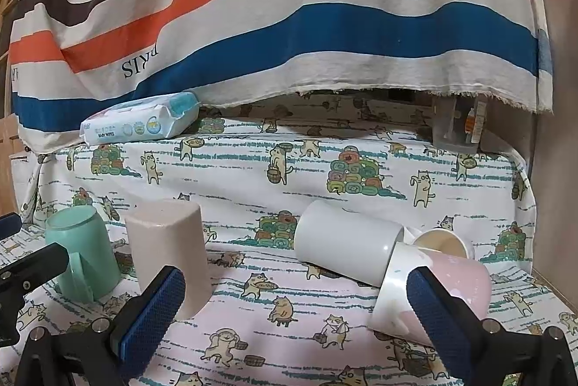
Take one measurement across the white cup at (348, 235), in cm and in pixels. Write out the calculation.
Actual span ≈ 7.2 cm
Edge pixels: (336, 272), (356, 212)
Span in pixels = √((356 − 336)² + (272 − 212)²) = 63 px
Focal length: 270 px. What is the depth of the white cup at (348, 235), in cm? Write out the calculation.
Depth = focal length × actual span ÷ span in pixels = 270 × 7.2 ÷ 63 = 30.9 cm
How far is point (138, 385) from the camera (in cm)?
13.9
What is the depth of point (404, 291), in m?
0.18
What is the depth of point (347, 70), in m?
0.29
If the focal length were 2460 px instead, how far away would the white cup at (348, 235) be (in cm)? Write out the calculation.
Depth = focal length × actual span ÷ span in pixels = 2460 × 7.2 ÷ 63 = 281.1 cm
